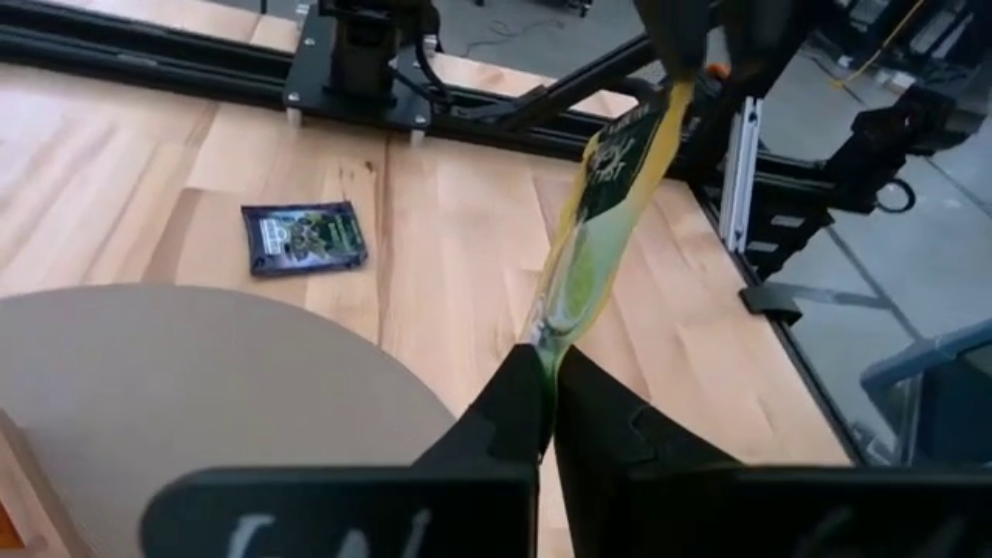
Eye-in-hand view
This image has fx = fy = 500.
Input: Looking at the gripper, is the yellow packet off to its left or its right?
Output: The yellow packet lies to the gripper's right.
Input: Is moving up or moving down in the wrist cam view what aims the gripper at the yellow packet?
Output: As shown by the wrist cam, the gripper reaches the yellow packet in aim by moving up.
